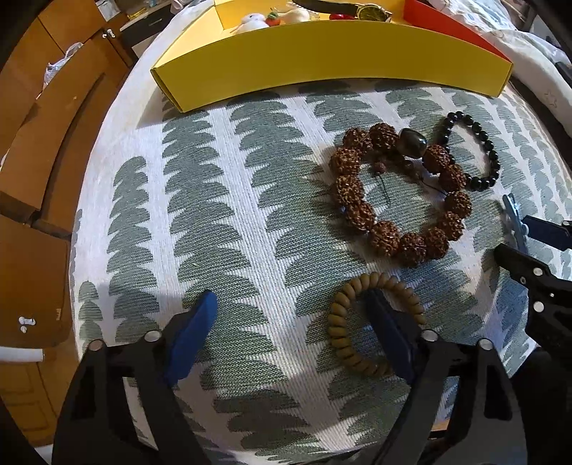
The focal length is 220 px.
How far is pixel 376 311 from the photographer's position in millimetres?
93

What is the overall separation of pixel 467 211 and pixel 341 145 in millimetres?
96

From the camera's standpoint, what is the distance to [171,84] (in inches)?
4.99

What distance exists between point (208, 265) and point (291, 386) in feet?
0.265

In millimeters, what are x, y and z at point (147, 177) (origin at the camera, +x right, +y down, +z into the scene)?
(-110, -44, 146)

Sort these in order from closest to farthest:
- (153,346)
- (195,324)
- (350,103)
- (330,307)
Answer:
(153,346), (195,324), (330,307), (350,103)

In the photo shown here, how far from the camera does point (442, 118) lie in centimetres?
13.0

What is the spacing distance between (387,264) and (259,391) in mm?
97

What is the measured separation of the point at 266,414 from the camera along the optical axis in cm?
8.7

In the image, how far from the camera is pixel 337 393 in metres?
0.088

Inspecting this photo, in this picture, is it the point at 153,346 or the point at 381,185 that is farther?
the point at 381,185

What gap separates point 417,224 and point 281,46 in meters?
0.150

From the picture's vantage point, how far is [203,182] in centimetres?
14.1

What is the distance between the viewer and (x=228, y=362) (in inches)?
3.82

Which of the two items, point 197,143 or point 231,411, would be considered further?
point 197,143

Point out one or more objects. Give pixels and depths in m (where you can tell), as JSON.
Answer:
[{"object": "knobbly brown seed bracelet", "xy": [349, 189]}, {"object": "olive disc-bead bracelet", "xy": [338, 322]}, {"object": "watch", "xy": [361, 10]}, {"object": "yellow box", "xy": [321, 60], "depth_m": 0.125}]

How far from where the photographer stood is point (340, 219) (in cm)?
12.7

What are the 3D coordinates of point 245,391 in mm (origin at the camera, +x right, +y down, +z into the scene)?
(-22, 82, 91)
